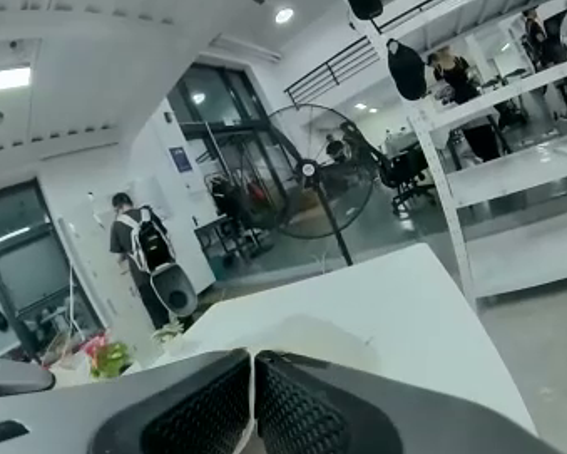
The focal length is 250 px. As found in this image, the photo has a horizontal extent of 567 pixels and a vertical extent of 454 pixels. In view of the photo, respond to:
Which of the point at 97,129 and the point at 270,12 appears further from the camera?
the point at 270,12

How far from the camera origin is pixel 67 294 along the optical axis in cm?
236.6

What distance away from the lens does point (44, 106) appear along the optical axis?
5.813 ft

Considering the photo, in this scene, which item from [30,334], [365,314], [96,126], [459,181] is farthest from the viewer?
[96,126]

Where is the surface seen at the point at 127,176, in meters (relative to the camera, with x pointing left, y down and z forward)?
(2.167, -0.716, 3.105)

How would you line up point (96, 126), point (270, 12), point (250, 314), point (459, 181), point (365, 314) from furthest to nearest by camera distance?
1. point (270, 12)
2. point (96, 126)
3. point (459, 181)
4. point (250, 314)
5. point (365, 314)

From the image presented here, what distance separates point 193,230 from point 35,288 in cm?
213.3

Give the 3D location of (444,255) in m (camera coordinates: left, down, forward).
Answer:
(-1.093, 0.190, 1.588)

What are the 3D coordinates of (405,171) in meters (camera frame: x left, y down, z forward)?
(-1.250, -0.558, 2.453)

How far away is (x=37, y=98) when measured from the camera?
161.6 cm

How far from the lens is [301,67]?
686.2cm

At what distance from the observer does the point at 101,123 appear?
271.4 centimetres

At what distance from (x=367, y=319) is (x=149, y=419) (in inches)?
17.30

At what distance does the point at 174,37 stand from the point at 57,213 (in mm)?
2369

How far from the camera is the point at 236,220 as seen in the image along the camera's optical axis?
4.455 m

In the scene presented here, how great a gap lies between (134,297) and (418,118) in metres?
2.919

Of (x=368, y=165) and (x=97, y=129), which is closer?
(x=368, y=165)

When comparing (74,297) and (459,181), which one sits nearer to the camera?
(459,181)

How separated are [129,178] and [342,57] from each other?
634.8 centimetres

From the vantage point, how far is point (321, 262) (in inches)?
88.22

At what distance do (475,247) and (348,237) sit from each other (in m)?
1.303

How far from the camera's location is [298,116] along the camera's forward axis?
1408 mm

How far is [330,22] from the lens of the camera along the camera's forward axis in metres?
5.817
